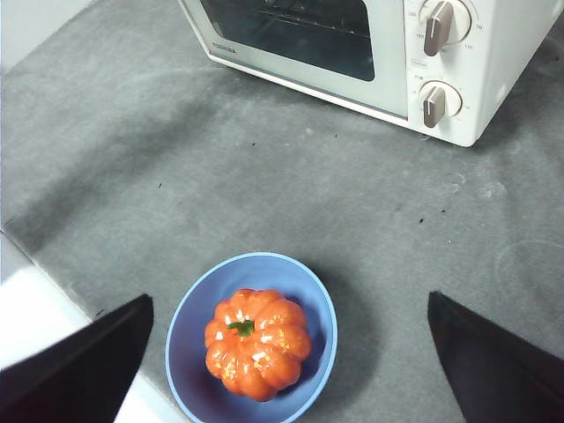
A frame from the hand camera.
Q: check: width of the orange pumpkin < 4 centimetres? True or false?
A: False.
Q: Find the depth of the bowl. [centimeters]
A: 30.4
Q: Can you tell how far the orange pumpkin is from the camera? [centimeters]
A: 29.2
